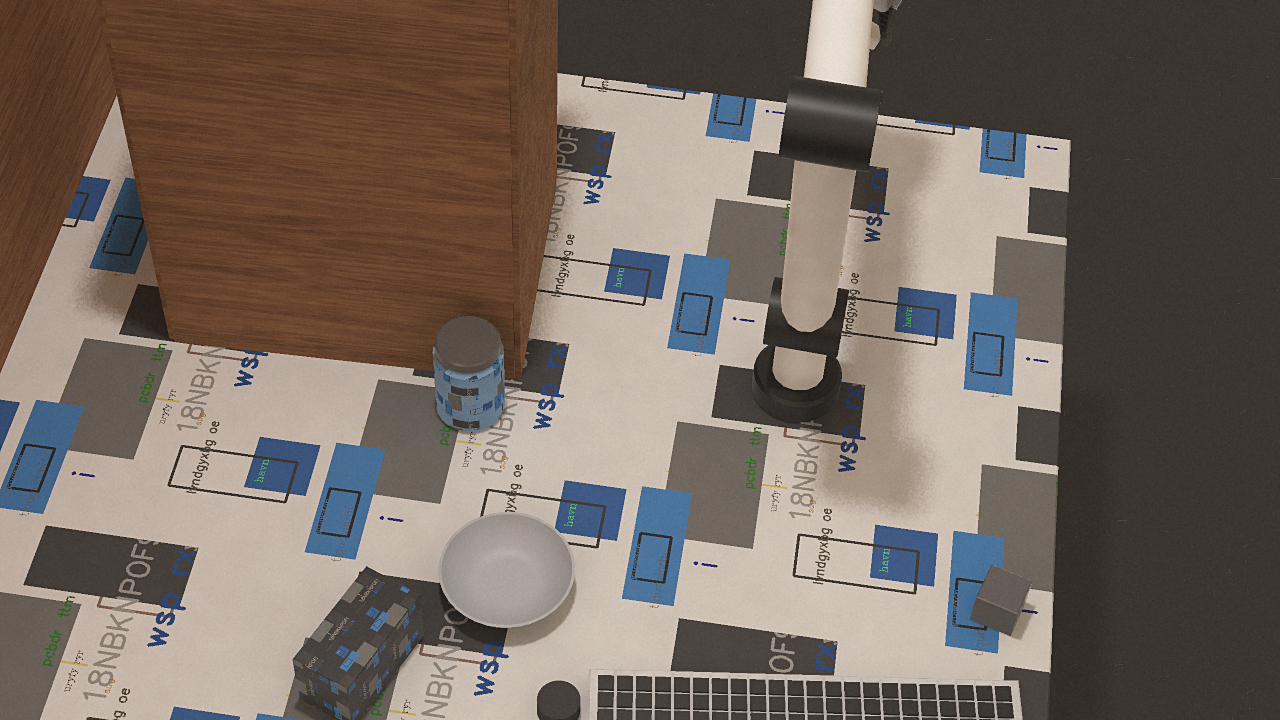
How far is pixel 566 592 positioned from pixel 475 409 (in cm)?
24.4

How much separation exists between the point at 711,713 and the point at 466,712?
24.4cm

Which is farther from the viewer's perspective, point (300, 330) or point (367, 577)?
point (300, 330)

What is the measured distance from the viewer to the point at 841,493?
2362 millimetres

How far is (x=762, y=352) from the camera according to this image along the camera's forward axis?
2.43 meters

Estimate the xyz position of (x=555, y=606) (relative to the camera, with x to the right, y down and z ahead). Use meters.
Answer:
(-0.086, 0.250, 2.224)

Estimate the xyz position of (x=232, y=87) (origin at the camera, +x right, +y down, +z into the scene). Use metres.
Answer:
(-0.395, -0.264, 2.124)

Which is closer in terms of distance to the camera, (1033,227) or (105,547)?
(105,547)

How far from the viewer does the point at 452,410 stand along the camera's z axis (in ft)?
7.76

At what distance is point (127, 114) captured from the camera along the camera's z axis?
2172 mm

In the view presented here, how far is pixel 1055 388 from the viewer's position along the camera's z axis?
8.071 ft

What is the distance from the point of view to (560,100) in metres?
2.71

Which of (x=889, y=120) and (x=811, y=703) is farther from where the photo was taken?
(x=889, y=120)

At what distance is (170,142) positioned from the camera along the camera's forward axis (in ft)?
7.21

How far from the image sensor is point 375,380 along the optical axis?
2434mm

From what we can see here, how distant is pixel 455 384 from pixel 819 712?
51.7cm

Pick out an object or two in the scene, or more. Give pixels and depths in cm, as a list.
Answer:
- cap (558,701): 216.9 cm
- box (359,646): 213.4 cm

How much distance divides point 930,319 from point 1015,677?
0.47 meters
